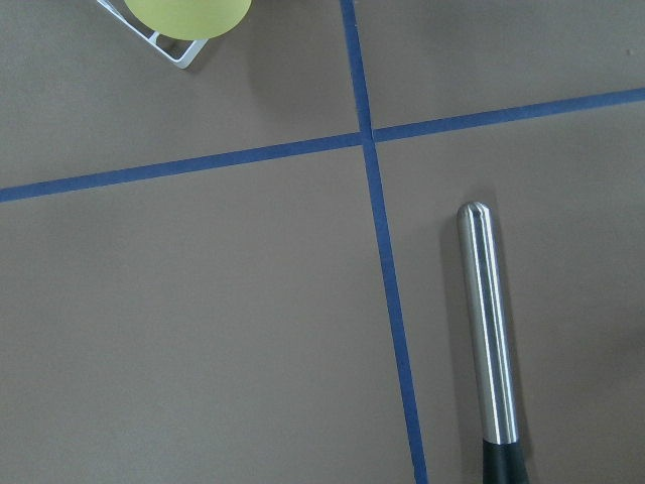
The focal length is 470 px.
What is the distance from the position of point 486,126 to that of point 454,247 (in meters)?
0.094

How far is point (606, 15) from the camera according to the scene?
351mm

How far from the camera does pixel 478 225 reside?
1.104 feet

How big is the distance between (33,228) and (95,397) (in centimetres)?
13.6

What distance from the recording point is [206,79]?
0.351m

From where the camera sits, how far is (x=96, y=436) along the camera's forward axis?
356 millimetres

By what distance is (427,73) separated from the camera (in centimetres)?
35.2

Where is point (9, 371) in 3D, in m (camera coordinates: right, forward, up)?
(-0.239, 0.355, -0.096)

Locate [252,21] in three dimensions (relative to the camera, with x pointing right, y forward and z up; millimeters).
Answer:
(-53, 351, 167)

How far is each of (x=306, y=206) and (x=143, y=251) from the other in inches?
5.03

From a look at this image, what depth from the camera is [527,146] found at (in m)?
0.353

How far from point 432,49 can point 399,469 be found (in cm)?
31.8

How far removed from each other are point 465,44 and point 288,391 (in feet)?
0.961

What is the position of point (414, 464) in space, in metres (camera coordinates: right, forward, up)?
(0.070, 0.356, -0.167)

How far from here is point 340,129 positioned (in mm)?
352

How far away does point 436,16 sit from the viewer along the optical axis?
35.1 centimetres

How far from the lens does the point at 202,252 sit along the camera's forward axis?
0.354m

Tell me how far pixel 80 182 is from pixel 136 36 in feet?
0.383
